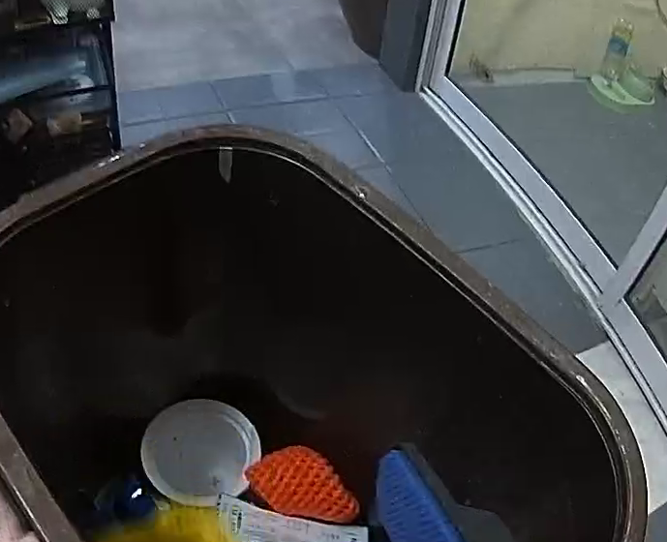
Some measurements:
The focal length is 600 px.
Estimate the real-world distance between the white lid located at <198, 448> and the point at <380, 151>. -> Roughly 113.4 cm
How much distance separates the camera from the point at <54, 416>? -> Roughly 33.2 cm
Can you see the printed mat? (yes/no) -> No
